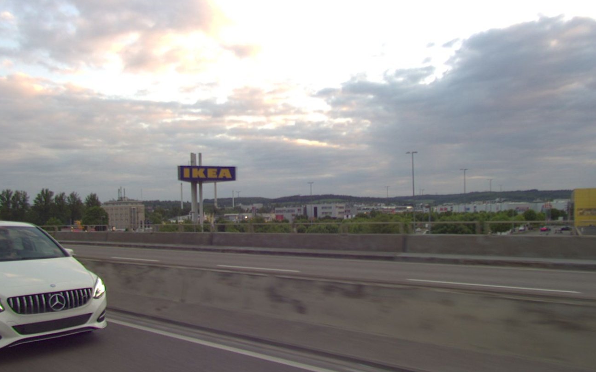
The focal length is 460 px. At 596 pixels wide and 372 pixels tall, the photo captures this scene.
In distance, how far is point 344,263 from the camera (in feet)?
47.1

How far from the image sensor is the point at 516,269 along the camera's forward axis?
11.9 meters

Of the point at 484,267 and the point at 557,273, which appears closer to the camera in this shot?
the point at 557,273

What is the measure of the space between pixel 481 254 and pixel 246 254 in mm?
8719

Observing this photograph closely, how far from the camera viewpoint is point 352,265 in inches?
528

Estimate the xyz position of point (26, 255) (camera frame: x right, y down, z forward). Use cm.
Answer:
(-425, 104, 679)

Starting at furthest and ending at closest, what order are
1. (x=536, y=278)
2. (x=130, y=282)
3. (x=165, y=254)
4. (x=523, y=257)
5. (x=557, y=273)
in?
(x=165, y=254) → (x=523, y=257) → (x=557, y=273) → (x=536, y=278) → (x=130, y=282)

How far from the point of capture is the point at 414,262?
1418 centimetres

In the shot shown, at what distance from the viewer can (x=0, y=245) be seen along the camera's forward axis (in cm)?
767

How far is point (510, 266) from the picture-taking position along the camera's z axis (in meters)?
12.7

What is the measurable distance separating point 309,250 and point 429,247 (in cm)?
452

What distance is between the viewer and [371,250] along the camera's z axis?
15.9 metres

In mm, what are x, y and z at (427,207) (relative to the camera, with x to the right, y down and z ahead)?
(11171, 1887, 41429)

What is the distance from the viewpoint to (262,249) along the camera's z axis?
18.6m

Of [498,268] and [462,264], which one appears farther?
[462,264]

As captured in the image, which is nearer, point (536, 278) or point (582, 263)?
point (536, 278)

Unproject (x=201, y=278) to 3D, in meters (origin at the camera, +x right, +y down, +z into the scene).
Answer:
(-1.57, 1.45, 7.28)

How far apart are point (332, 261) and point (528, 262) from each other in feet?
17.9

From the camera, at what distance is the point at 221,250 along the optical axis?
19.3 m

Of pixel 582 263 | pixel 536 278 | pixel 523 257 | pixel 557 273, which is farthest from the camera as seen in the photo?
pixel 523 257

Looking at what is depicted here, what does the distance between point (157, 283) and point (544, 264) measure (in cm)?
981

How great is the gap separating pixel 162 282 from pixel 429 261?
8.83 metres

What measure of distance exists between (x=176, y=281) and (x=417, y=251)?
941 centimetres
